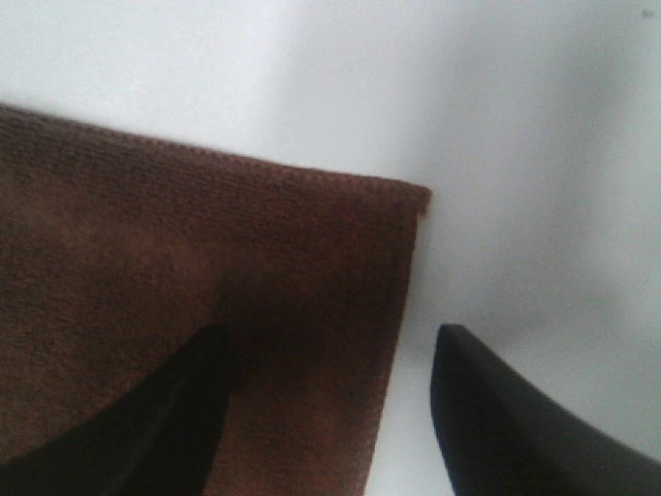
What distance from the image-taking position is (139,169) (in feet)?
0.364

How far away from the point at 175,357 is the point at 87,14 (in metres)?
0.071

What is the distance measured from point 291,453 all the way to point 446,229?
6.4 centimetres

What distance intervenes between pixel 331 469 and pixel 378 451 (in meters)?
0.012

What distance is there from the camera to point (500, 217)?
0.115 m

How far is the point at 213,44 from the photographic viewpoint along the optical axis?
0.108 meters

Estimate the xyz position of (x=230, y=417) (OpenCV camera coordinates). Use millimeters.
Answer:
(-23, 44, 121)

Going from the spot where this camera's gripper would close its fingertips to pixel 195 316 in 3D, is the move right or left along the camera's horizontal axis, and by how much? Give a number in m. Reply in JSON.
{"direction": "left", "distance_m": 0.031}

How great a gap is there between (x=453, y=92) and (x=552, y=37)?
0.023m

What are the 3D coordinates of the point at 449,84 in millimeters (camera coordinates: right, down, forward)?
(25, -31, 111)

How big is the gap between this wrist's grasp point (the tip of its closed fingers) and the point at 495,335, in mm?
39

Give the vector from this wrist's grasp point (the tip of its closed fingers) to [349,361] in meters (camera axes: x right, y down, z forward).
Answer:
(0.004, -0.001, 0.001)

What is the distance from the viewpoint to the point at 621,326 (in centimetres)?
12.2

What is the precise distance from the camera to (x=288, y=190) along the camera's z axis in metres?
0.114

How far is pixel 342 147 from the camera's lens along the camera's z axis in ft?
0.369

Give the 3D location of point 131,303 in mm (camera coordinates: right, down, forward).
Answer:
(-45, 16, 116)

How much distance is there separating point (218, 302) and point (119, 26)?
6.1 centimetres

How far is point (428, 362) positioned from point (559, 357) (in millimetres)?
31

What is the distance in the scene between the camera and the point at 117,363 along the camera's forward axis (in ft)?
0.387

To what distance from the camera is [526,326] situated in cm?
12.1

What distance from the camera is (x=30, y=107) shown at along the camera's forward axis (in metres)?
0.108
